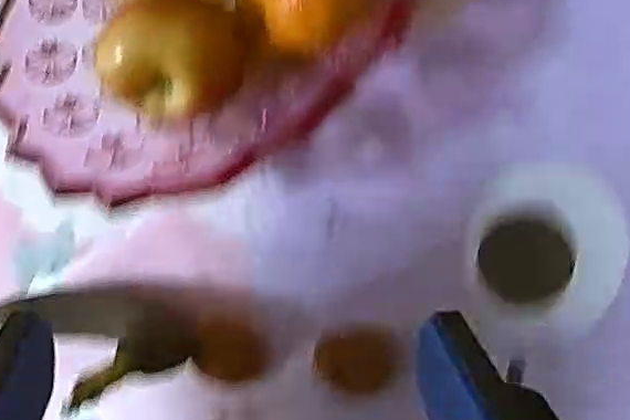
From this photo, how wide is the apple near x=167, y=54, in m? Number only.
0.062
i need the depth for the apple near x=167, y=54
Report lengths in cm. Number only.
28.0
